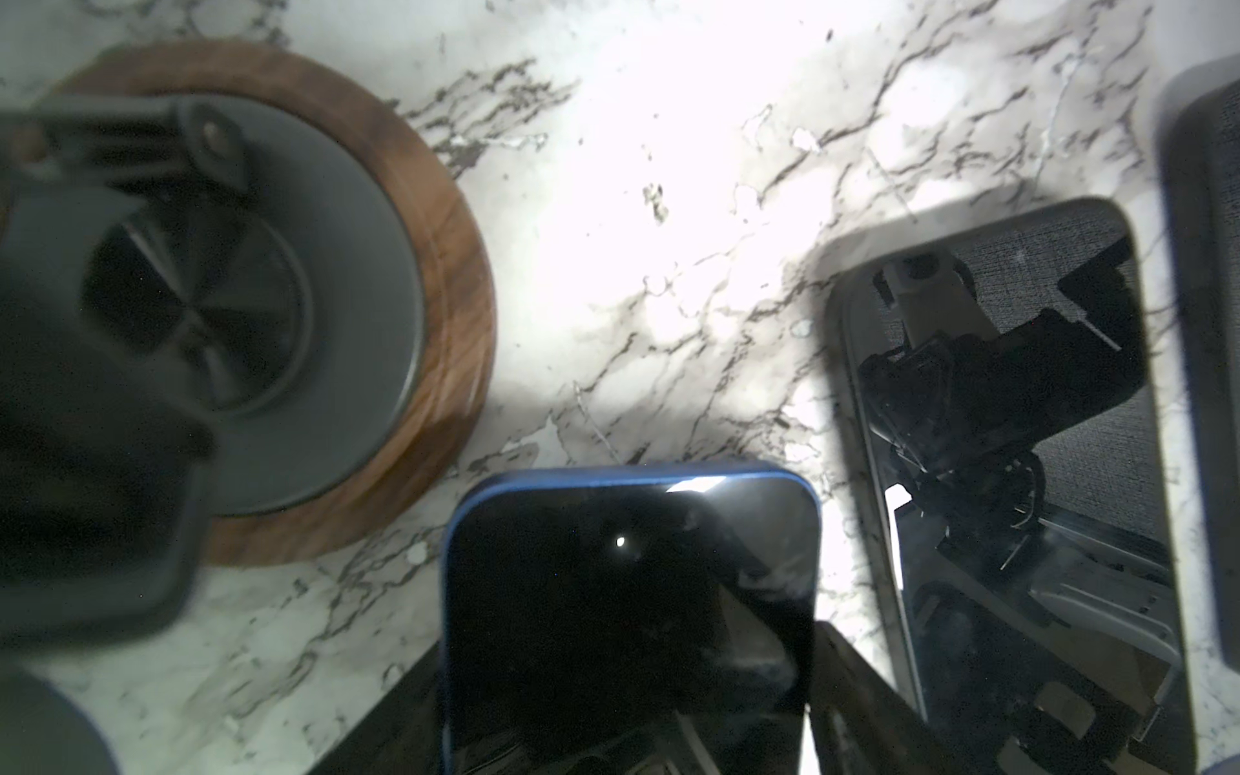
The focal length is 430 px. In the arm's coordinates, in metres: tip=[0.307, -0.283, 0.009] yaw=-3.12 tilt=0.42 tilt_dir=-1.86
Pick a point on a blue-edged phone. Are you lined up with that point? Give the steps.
Blue-edged phone: pixel (630, 585)
Going straight down, the gripper lands at: (633, 640)
Offset right in the image ~ -0.003 m
Offset up in the image ~ 0.021 m
Image right, in the arm's axes = (cos(yaw), sin(yaw)) = (cos(-3.12), sin(-3.12)) = (-1.000, -0.022)
Image up, in the arm's axes = (-sin(yaw), cos(yaw)) = (0.022, -1.000)
Move = offset right * image right + offset up * image up = -0.003 * (-1.000, -0.022) + 0.021 * (0.022, -1.000) = (0.003, -0.021) m
Target = tip + move = (0.307, -0.283) + (0.003, -0.021) = (0.310, -0.304) m
Length of the move = sqrt(0.003**2 + (-0.021)**2) = 0.021 m
Lined up (within 0.02 m)? 0.021 >= 0.02, so no
